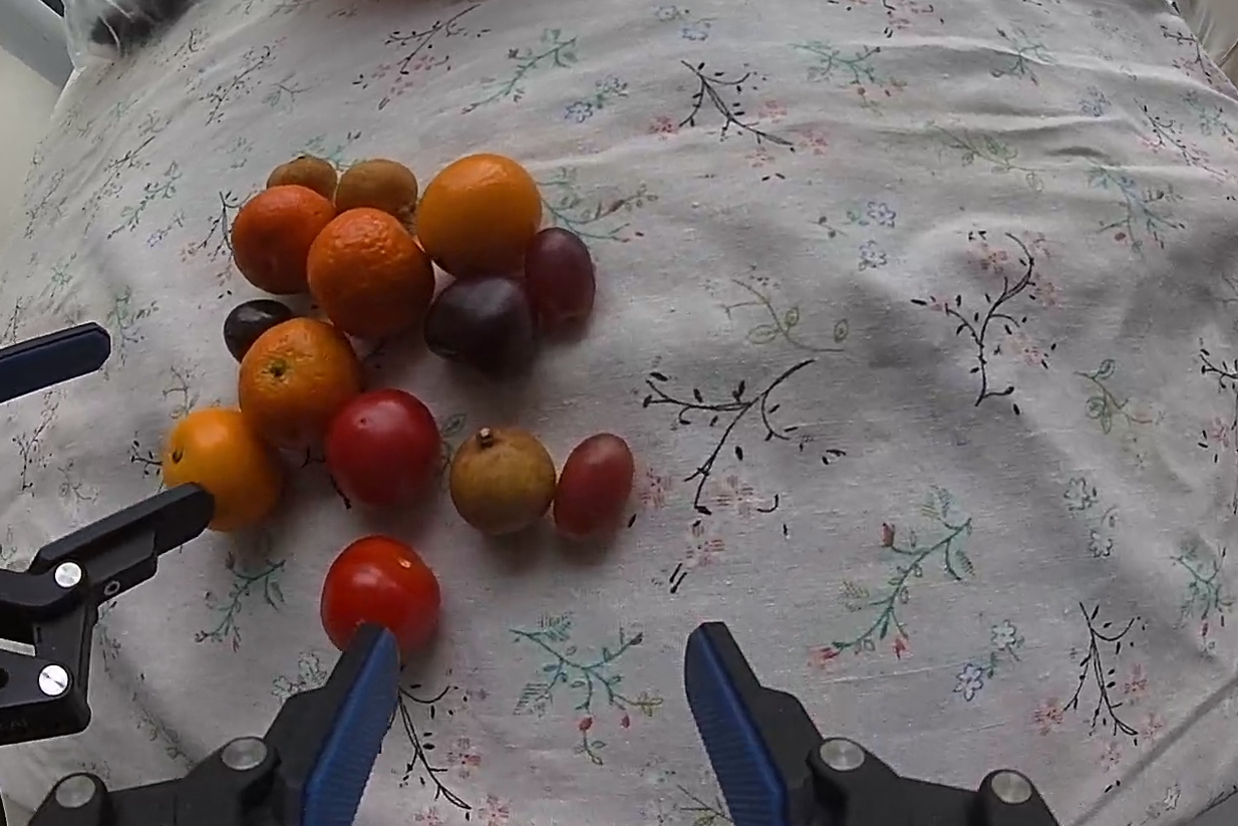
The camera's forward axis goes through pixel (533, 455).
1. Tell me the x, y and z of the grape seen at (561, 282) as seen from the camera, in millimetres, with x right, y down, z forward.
[6, -52, 158]
